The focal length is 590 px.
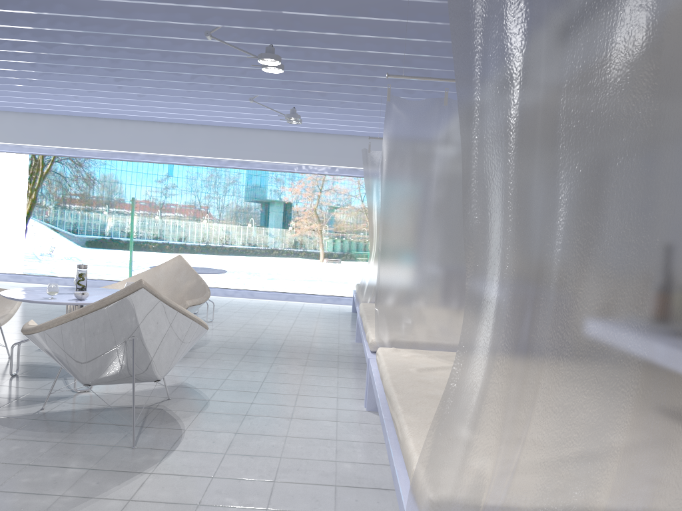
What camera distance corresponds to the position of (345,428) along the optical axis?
313cm

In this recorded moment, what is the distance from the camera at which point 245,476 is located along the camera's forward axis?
2428 mm

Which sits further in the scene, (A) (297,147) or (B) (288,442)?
(A) (297,147)

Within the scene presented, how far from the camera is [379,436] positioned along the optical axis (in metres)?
3.03

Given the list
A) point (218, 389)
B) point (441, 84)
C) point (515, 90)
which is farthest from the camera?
point (441, 84)

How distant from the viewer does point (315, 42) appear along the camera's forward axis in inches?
180

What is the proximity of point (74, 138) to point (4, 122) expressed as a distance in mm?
1020

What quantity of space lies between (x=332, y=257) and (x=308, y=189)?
1243 millimetres

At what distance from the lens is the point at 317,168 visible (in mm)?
8604

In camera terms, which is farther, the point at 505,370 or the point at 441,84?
the point at 441,84

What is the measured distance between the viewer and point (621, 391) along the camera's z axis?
1.27m

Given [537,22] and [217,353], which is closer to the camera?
[537,22]

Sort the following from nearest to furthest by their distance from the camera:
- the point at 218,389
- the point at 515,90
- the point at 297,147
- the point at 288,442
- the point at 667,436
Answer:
the point at 515,90 < the point at 667,436 < the point at 288,442 < the point at 218,389 < the point at 297,147

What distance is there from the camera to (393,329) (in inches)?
136

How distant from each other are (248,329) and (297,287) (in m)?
4.34

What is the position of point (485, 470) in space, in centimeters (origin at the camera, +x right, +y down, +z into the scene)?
(31, 46, 127)

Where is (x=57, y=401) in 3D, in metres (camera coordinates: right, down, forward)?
(-1.55, 0.80, 3.24)

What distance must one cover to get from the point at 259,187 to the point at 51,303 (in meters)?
7.07

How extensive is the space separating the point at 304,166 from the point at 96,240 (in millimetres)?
4221

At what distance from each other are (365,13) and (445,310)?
2001mm

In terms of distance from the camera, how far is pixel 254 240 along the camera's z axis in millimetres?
10271

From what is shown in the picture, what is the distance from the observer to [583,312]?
1296 millimetres

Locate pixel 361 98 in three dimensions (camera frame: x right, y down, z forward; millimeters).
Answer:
(217, -1677, 6316)
